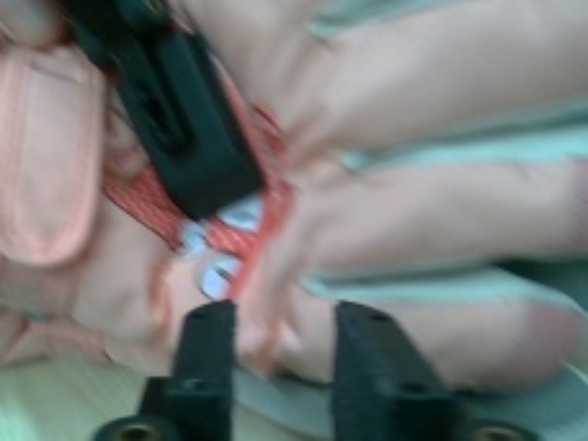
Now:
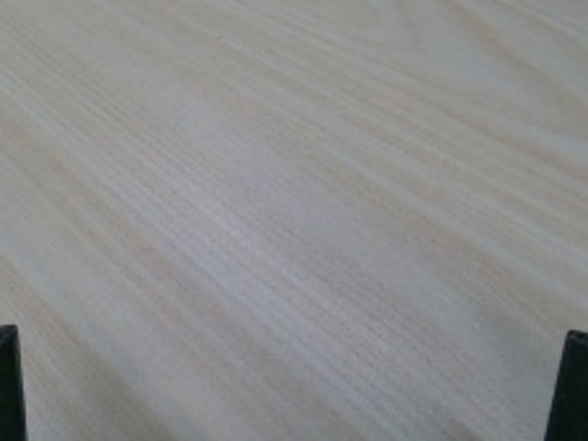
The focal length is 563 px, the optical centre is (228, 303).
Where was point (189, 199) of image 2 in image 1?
hidden
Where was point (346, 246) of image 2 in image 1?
out of view
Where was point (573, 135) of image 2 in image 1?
out of view
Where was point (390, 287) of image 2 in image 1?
out of view
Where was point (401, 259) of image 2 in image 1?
out of view
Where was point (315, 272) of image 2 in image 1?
out of view
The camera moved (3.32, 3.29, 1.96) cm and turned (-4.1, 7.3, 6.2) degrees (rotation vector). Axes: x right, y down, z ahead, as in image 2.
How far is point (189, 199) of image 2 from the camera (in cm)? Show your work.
In image 1: hidden, so can't triangulate
Depth by eye ~ 14.6 cm
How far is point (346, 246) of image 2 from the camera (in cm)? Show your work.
In image 1: out of view, so can't triangulate
Depth by eye ~ 13.6 cm
